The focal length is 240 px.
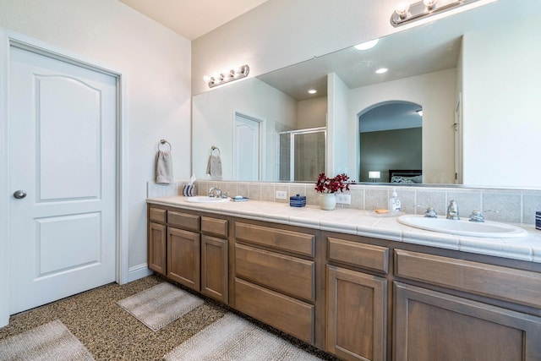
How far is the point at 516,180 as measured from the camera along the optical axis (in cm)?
131

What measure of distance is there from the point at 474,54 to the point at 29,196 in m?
3.24

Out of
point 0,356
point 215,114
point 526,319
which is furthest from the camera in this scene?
point 215,114

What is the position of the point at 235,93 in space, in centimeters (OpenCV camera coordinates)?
(-38, -95, 261)

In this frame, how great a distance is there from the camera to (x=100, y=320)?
1748 mm

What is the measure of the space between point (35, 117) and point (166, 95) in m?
1.16

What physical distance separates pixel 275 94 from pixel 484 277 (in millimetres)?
1995

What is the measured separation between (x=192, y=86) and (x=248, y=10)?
1.07 metres

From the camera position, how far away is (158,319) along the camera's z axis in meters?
1.78

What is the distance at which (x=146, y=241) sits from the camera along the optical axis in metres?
2.52

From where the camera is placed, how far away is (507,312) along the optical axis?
0.90 m

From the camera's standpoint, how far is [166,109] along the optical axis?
268 centimetres

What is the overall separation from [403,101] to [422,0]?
609 millimetres

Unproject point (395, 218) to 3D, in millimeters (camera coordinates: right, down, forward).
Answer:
(739, 226, 1417)

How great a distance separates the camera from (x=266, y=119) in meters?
2.40

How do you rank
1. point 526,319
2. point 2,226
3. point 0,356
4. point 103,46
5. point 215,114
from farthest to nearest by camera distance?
1. point 215,114
2. point 103,46
3. point 2,226
4. point 0,356
5. point 526,319

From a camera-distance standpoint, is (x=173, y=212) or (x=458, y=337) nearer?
(x=458, y=337)

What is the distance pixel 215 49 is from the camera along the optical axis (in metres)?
2.70

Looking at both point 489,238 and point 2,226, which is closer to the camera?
point 489,238

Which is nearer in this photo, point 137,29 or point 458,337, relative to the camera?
point 458,337

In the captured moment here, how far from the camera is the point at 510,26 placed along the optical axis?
1332 mm

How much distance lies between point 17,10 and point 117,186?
146 cm

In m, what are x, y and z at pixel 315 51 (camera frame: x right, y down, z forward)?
(0.37, -1.07, 1.98)
